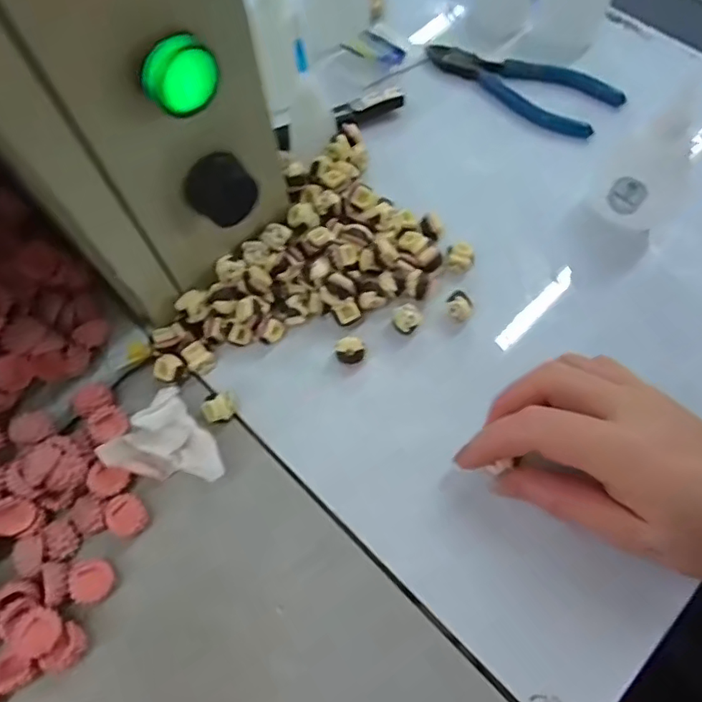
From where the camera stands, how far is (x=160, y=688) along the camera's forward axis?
0.26m

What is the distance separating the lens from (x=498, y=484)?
11.02 inches

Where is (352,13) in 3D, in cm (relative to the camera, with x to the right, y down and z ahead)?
(0.1, -23.7, 40.1)

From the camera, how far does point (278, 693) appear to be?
272 mm

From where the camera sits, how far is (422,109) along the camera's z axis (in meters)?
0.38

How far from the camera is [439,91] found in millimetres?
386

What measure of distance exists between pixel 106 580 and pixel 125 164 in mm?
192

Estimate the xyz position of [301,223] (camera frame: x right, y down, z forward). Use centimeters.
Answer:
(-2.9, -7.4, 33.0)

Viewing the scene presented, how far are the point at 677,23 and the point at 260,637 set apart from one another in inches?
20.99

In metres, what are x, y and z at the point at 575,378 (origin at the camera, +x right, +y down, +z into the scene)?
(0.103, 0.013, 0.261)

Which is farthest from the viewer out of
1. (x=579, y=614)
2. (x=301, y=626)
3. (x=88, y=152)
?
(x=301, y=626)

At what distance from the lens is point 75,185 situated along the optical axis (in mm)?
222

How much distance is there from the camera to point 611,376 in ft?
0.86

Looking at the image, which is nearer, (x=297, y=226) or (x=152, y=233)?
(x=152, y=233)

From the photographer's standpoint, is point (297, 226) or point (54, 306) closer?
point (54, 306)

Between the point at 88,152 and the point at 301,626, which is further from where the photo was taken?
the point at 301,626

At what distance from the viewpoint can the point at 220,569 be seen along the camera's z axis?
291mm

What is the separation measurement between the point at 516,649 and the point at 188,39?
283 millimetres

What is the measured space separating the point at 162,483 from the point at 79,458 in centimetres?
4.2

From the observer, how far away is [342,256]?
0.32 metres

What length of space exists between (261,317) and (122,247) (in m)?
0.08

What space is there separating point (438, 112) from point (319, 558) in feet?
0.95

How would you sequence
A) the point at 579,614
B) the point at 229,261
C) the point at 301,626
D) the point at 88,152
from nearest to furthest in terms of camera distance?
the point at 88,152
the point at 579,614
the point at 301,626
the point at 229,261
